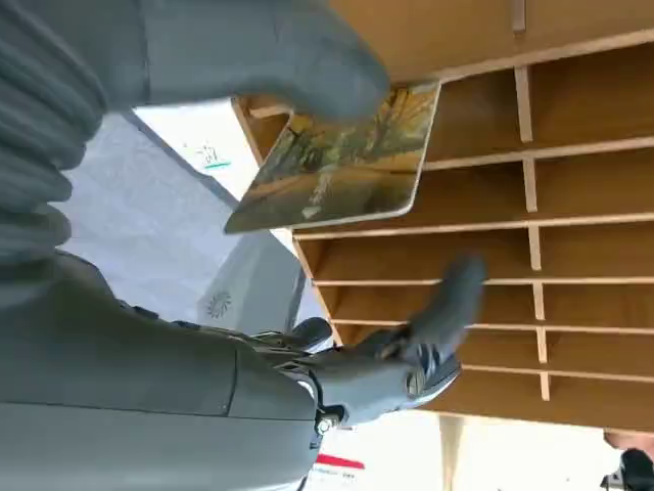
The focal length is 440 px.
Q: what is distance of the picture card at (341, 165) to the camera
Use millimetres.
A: About 123 mm.
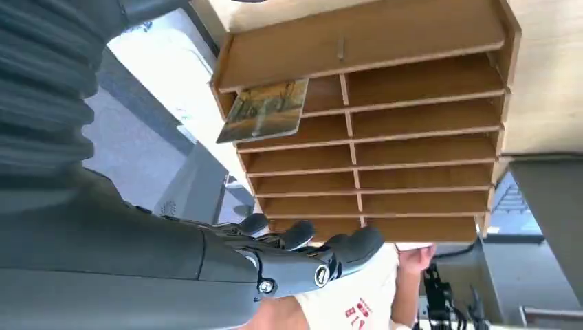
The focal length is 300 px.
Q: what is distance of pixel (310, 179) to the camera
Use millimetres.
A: About 277 mm.
